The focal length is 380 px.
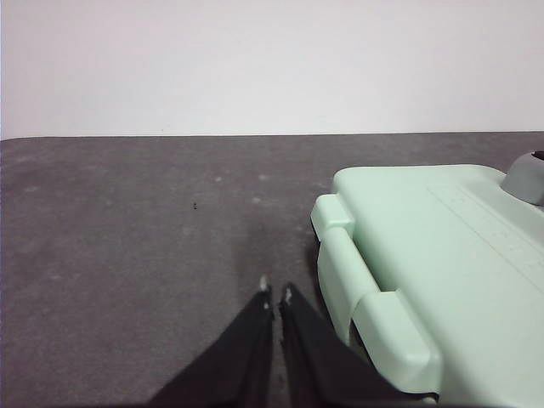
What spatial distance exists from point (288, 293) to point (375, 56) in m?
0.666

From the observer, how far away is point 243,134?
718mm

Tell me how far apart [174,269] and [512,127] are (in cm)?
75.9

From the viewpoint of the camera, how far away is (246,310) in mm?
101

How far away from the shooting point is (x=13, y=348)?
269mm

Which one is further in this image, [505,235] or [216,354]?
[505,235]

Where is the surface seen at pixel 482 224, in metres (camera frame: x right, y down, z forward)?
(0.141, 0.014, 0.268)

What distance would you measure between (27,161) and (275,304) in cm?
46.8

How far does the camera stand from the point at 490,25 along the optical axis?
0.690m

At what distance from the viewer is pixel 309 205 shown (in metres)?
0.478

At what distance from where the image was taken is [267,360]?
0.104 m

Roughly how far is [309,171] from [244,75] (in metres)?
0.225

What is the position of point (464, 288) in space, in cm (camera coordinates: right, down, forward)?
(9.9, 4.5, 20.7)

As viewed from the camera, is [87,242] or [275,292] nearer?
[275,292]

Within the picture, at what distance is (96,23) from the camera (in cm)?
59.9

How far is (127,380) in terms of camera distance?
9.92 inches

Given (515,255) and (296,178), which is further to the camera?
(296,178)

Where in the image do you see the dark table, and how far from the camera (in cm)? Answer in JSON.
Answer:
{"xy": [128, 239], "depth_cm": 39.5}
